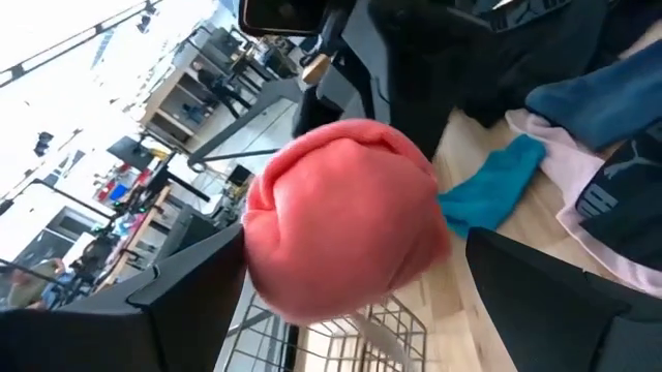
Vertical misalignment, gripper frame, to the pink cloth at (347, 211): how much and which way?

1.8 centimetres up.

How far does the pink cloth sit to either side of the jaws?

0.6 centimetres to the left.

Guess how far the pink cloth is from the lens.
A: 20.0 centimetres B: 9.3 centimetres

B

